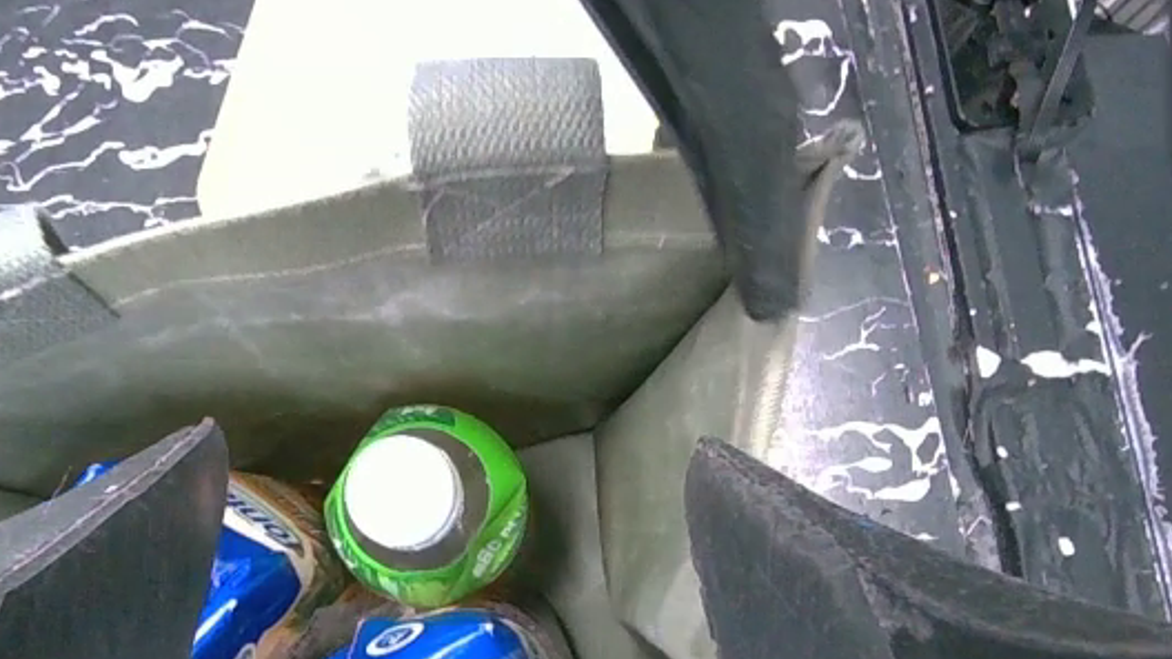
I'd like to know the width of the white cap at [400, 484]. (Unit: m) Roughly 0.031 m.
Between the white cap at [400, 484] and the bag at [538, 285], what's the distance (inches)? Roughly 2.6 in.
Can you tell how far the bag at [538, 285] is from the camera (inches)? Roughly 8.2 in.
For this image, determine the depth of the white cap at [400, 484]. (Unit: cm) Roughly 23.1 cm.
